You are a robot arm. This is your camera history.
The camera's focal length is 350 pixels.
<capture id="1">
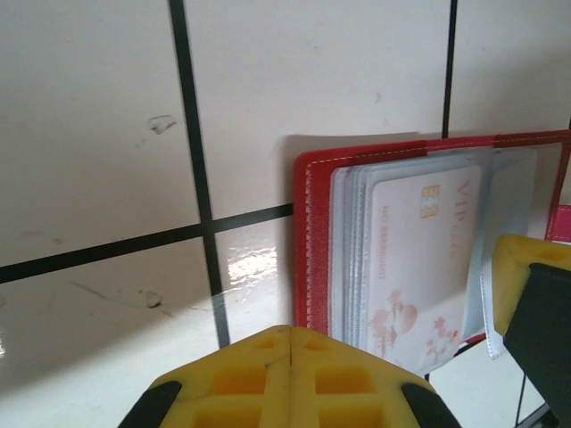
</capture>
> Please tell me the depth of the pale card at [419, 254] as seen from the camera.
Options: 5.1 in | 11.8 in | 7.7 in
5.1 in
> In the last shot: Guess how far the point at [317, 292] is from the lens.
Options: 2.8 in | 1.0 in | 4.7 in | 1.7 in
4.7 in
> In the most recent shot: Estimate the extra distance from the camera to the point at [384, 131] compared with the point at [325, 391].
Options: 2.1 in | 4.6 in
2.1 in
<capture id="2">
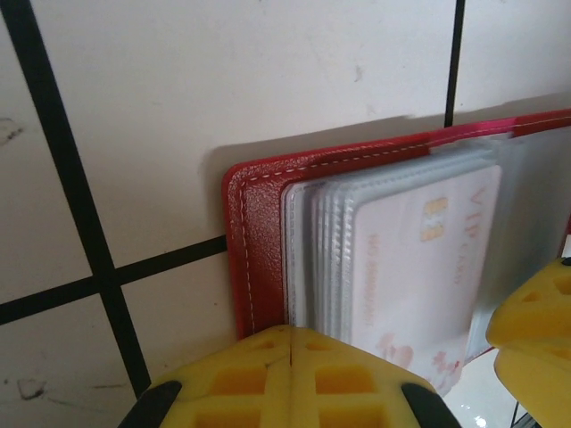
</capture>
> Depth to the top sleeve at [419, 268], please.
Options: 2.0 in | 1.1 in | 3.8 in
3.8 in
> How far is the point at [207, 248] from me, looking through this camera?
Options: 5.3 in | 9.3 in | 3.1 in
3.1 in
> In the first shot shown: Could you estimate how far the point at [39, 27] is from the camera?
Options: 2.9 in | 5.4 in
2.9 in
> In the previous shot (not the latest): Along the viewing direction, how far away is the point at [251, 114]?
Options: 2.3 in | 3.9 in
3.9 in
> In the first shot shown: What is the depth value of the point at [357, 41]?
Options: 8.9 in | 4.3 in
4.3 in
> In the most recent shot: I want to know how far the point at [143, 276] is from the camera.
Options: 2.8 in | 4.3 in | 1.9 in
2.8 in
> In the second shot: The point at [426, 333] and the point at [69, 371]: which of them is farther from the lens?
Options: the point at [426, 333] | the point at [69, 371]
the point at [426, 333]
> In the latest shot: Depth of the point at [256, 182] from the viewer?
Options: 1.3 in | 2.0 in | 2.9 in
2.9 in
